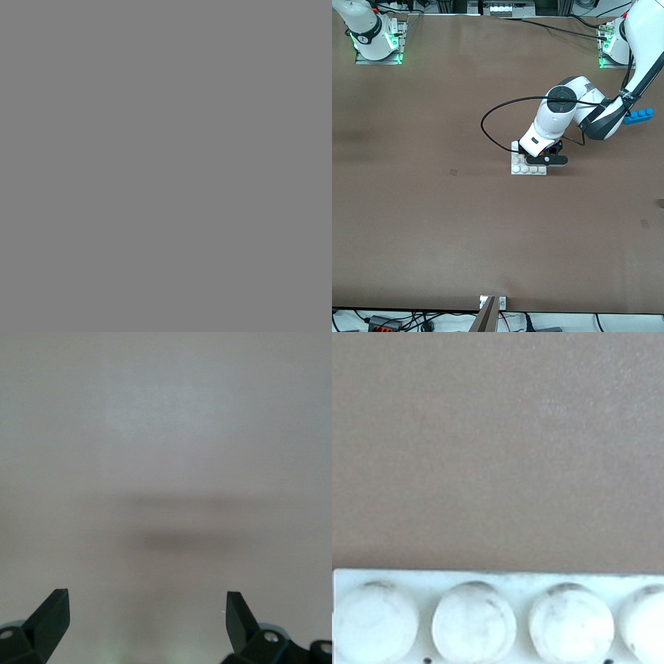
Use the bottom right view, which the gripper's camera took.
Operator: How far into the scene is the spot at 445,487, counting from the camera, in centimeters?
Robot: 22.4
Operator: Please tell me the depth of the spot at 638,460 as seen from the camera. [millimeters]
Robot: 227
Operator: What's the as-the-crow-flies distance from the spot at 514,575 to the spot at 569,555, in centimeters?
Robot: 2.2
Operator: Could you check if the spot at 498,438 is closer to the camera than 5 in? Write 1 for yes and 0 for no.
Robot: 0
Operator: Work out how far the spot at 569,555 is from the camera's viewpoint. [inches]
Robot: 8.9
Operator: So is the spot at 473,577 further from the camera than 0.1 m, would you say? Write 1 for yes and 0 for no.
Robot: 1
